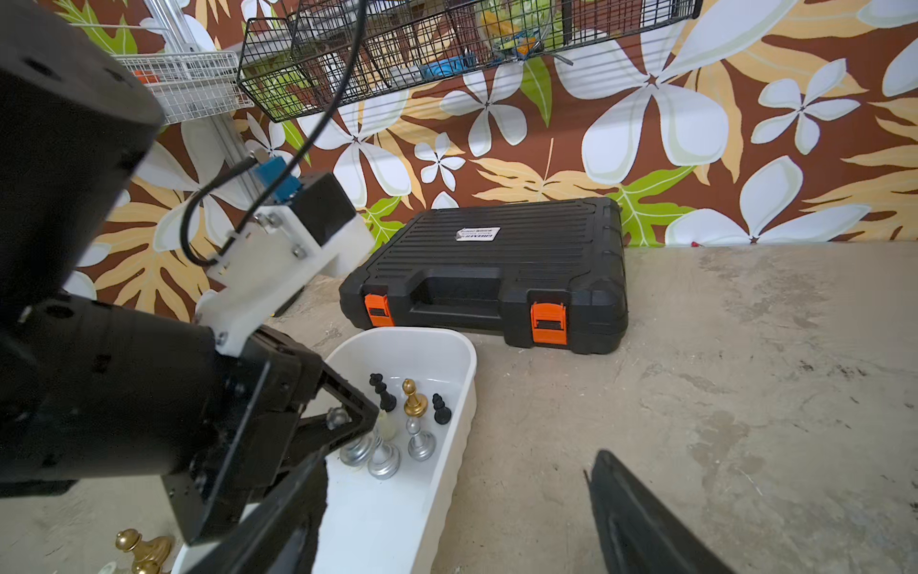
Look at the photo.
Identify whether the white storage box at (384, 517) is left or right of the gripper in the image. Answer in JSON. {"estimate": "left"}
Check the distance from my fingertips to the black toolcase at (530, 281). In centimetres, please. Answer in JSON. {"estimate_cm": 27.7}
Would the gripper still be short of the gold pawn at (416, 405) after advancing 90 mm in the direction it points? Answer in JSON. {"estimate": true}
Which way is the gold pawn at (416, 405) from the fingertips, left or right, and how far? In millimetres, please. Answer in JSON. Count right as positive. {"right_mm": -44}
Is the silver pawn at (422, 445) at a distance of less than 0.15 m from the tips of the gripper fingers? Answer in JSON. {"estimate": false}
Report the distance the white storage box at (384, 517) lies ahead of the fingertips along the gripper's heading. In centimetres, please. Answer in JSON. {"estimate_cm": 9.4}
